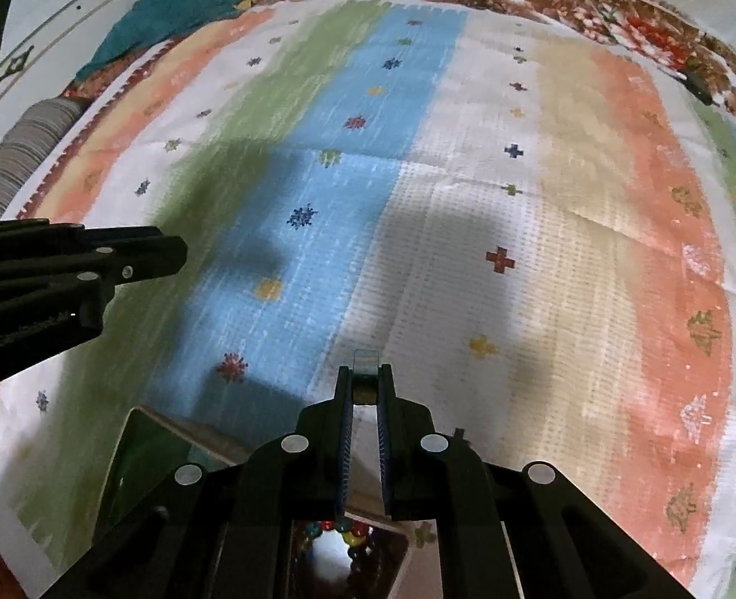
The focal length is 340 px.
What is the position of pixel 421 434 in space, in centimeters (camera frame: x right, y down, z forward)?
(1.4, 3.6, 8.7)

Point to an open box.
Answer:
[147,451]

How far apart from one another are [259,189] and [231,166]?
0.048 m

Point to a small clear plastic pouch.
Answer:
(367, 364)

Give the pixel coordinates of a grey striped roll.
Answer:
(30, 150)

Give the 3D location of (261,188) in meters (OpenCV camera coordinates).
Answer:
(-0.086, -0.090, 0.261)

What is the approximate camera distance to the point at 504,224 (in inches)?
8.62

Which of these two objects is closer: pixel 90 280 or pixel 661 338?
pixel 90 280

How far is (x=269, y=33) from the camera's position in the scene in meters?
0.395

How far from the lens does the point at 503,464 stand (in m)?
0.164

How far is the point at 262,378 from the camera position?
201mm

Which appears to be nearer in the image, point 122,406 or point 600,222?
point 122,406

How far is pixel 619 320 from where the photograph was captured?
0.606 ft

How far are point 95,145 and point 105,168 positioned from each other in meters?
0.108

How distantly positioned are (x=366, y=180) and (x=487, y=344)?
0.484 ft

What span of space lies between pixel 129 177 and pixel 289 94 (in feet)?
0.651

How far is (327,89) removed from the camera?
31.1 cm

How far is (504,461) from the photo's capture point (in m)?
0.164

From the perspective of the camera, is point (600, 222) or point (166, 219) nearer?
point (600, 222)

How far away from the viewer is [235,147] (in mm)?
286
